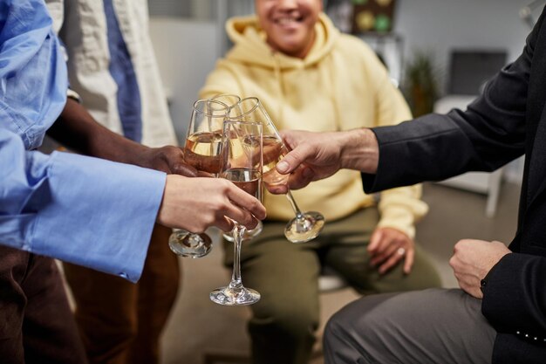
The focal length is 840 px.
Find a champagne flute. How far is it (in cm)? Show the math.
Pixel: (247, 181)
Edge pixels: (235, 305), (243, 123)
Span in the image = √((243 - 235)² + (305 - 123)²) = 182 px
True span ≈ 24.8 cm
Depth = focal length · true span / span in the image = 840 · 24.8 / 182 = 114.5 cm
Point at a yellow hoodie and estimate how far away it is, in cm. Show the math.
Pixel: (320, 108)
Edge pixels: (245, 17), (414, 232)
Span in the image = √((414 - 245)² + (232 - 17)²) = 273 px
True span ≈ 53.7 cm
Depth = focal length · true span / span in the image = 840 · 53.7 / 273 = 165.2 cm
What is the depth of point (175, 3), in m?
2.365
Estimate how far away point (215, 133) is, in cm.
116.9
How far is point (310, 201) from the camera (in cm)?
160.2
